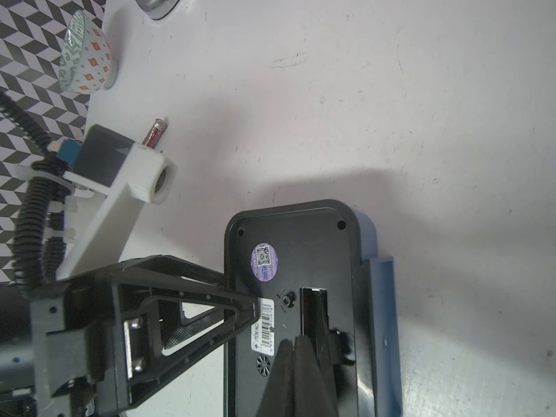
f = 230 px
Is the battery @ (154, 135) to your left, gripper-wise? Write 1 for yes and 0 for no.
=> 1
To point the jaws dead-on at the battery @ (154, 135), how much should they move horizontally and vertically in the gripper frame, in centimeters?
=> left by 14.8 cm and up by 4.0 cm
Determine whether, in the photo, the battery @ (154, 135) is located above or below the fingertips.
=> above
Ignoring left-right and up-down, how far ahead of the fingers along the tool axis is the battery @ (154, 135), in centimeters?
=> 24.0 cm
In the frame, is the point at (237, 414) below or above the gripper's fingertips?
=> below
